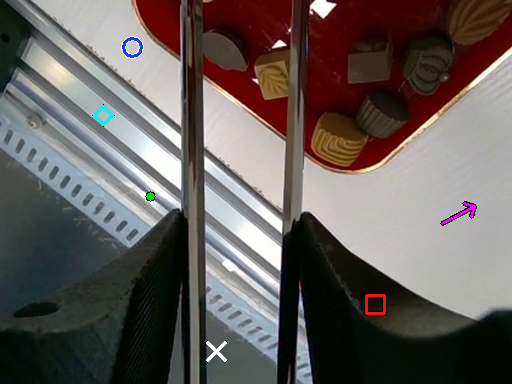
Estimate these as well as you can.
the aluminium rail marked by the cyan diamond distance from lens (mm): 321
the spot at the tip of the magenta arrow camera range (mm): 282
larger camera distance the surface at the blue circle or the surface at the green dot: surface at the green dot
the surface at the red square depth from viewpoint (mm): 79
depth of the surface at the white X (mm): 448
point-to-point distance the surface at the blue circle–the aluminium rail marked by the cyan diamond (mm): 59
